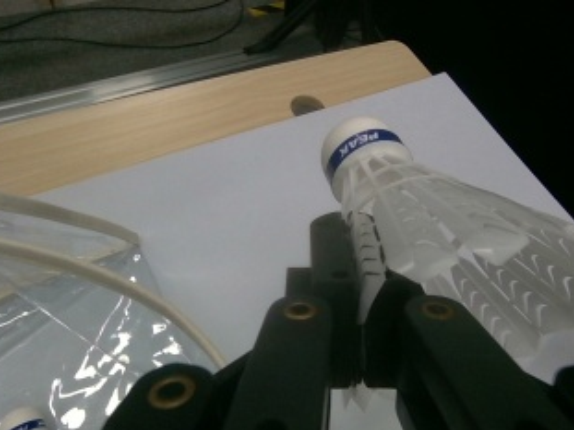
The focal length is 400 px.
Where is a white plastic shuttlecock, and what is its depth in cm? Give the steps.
Position in the image: (23, 425)
Edge pixels: (0, 425), (45, 425)
Span in the image = 45 - 0 = 45 px
Actual span ~ 3.0 cm
Distance = focal length * actual span / span in the image = 400 * 3.0 / 45 = 26.7 cm
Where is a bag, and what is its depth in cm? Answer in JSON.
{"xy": [47, 322], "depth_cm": 31.4}
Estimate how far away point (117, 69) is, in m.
1.278
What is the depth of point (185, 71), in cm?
134.0
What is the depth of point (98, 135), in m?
0.423
